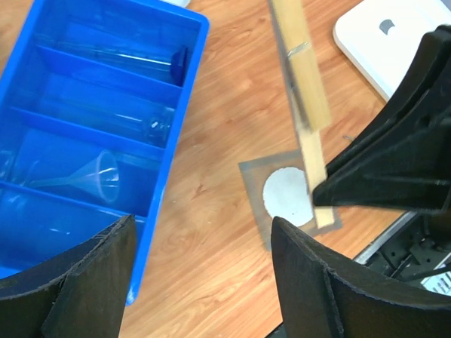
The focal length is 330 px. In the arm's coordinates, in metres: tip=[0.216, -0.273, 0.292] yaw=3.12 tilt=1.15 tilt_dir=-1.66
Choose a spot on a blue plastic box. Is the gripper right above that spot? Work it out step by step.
Blue plastic box: at (87, 109)
Where the gripper would land: (171, 251)
Error right in the image ~ -0.118 m
Error up in the image ~ 0.181 m
Image right, in the arm's axes = (cos(yaw), sin(yaw)) = (cos(3.12), sin(3.12)) = (-1.000, 0.022)
Image up, in the arm's axes = (-sin(yaw), cos(yaw)) = (-0.022, -1.000)
Move = error right * image right + error up * image up = -0.118 * (-1.000, 0.022) + 0.181 * (-0.022, -1.000) = (0.114, -0.184) m
Target = tip + move = (0.216, -0.273) + (0.114, -0.184) = (0.330, -0.457) m
Length of the move = sqrt(0.114**2 + (-0.184)**2) = 0.216 m
Lined up (within 0.02 m)? 0.216 >= 0.02, so no
